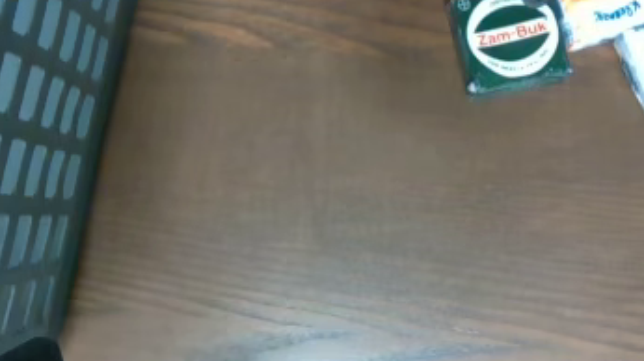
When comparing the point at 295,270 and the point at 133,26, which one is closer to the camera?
the point at 295,270

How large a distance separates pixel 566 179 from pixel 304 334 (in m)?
0.193

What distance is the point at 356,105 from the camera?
1.297 ft

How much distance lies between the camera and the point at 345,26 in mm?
401

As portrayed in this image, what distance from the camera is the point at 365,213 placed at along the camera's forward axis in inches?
15.31

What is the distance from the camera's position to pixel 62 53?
1.034 feet

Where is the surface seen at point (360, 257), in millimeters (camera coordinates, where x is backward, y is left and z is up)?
(-387, -25, -49)

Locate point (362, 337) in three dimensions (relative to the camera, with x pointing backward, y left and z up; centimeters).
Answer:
(-38.3, -2.5, -9.9)

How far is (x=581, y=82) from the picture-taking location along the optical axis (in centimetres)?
38.0

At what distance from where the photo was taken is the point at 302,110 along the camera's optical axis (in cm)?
39.9

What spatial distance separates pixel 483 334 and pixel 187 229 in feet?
0.657

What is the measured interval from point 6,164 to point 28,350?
0.220 m

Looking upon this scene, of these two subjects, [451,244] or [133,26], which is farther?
[133,26]

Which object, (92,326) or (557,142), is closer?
(557,142)

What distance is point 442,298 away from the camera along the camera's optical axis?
37.9 cm

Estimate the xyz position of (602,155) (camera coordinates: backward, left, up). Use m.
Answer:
(-0.374, -0.178, 0.016)

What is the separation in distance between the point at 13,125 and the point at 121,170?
5.04 inches

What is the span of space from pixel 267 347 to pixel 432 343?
0.104 meters

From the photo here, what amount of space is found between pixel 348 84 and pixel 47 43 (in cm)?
18.1

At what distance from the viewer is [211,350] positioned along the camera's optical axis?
39.3 cm

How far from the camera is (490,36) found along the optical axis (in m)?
0.364
